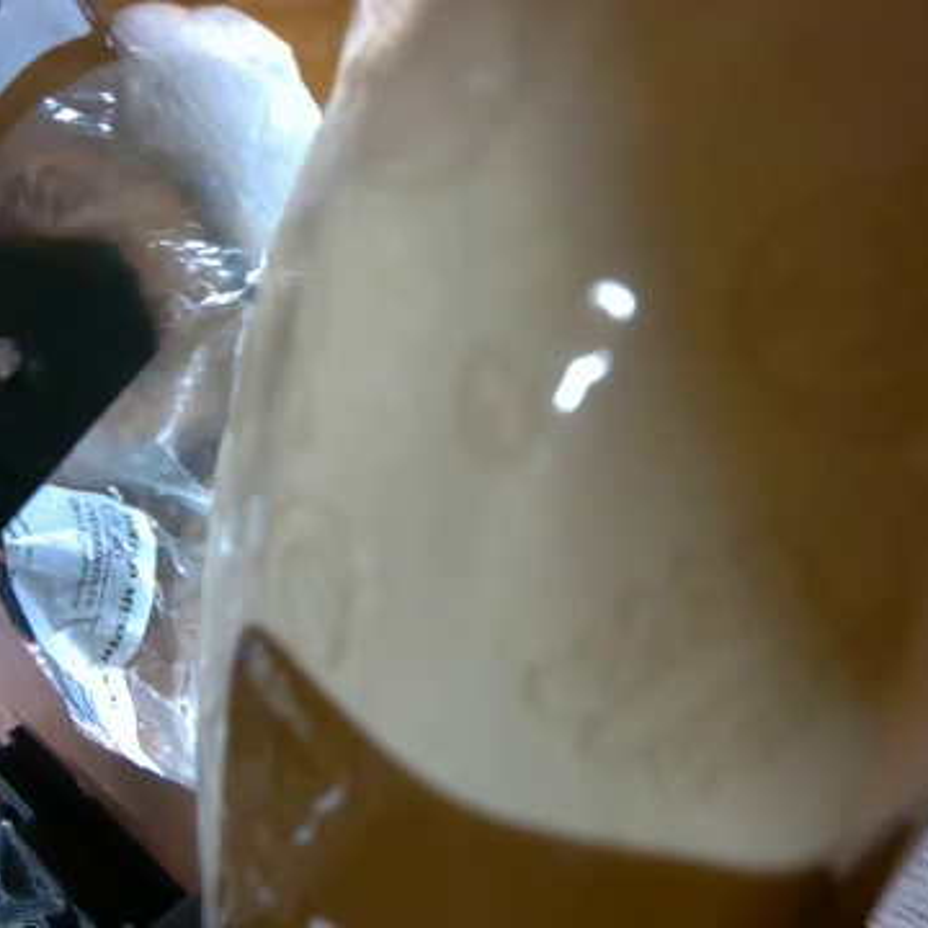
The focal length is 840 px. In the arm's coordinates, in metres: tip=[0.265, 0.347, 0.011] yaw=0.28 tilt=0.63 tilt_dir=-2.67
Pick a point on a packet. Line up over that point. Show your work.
Packet: pixel (145, 112)
Where the gripper would land: (614, 664)
Gap right in the picture: about -0.063 m
Gap up in the picture: about 0.063 m
Picture right, in the arm's axes = (cos(yaw), sin(yaw)) = (cos(0.28), sin(0.28)) = (0.961, 0.276)
Picture up, in the arm's axes = (-sin(yaw), cos(yaw)) = (-0.276, 0.961)
Move = gap right * picture right + gap up * picture up = -0.063 * (0.961, 0.276) + 0.063 * (-0.276, 0.961) = (-0.078, 0.043) m
Goal = tip + move = (0.265, 0.347) + (-0.078, 0.043) = (0.187, 0.390) m
Distance to move = sqrt((-0.078)^2 + 0.043^2) = 0.089 m
Lined up before the move (within 0.02 m)? 0.089 >= 0.02, so no
